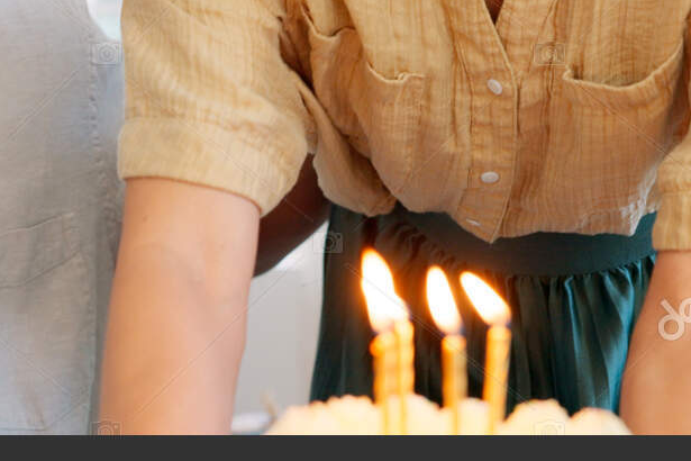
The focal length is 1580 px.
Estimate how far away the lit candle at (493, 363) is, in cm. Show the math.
Endpoints: (465, 272), (495, 431)
Physical span ≈ 7.1 cm
Apparent span = √((495 − 465)² + (431 − 272)²) = 162 px
Depth = focal length × physical span / apparent span = 1580 × 7.1 / 162 = 69.2 cm
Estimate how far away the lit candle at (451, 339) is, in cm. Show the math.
Endpoints: (435, 266), (461, 433)
Physical span ≈ 7.7 cm
Apparent span = √((461 − 435)² + (433 − 266)²) = 169 px
Depth = focal length × physical span / apparent span = 1580 × 7.7 / 169 = 72.0 cm
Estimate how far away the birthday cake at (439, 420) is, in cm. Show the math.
Endpoints: (278, 416), (617, 416)
Physical span ≈ 14.8 cm
Apparent span = 617 − 278 = 339 px
Depth = focal length × physical span / apparent span = 1580 × 14.8 / 339 = 69.0 cm
